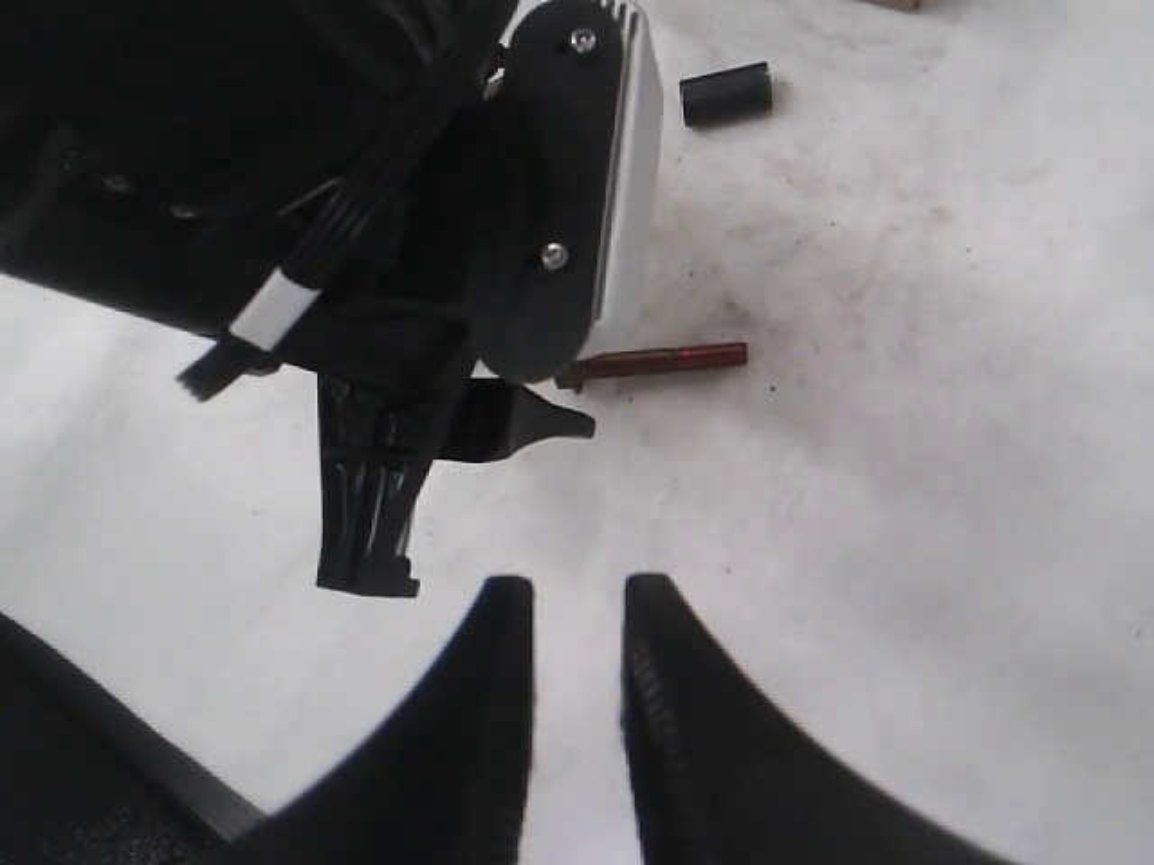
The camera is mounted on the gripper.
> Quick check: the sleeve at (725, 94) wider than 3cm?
no
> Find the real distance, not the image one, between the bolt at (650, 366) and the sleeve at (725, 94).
That's roughly 10.7cm.
